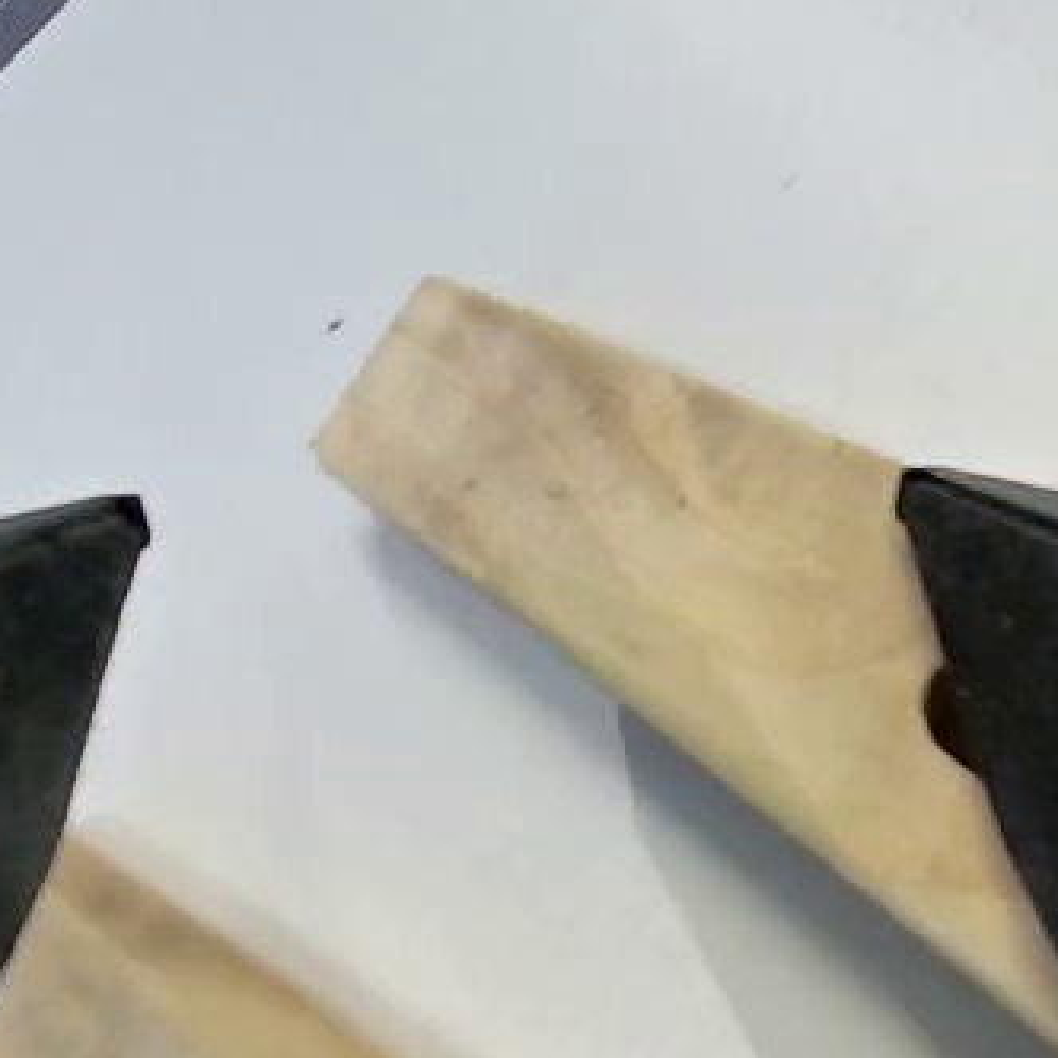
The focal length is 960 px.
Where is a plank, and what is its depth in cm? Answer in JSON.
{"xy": [693, 536], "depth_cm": 11.3}
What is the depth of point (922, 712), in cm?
8.8
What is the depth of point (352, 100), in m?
0.230
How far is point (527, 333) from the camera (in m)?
0.144
